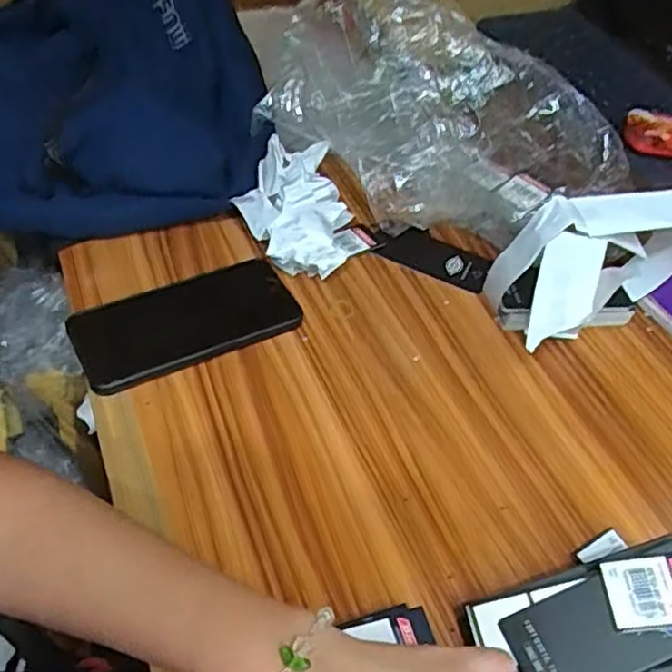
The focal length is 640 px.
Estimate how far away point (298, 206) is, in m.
0.525
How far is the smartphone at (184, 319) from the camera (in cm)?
49.0
